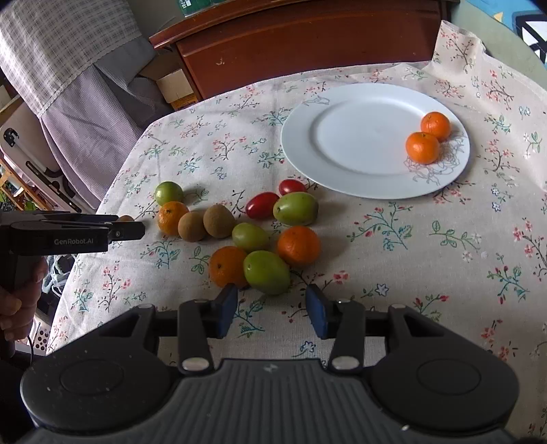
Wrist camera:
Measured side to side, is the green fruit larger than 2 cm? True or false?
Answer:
true
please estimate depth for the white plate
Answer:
24.5 cm
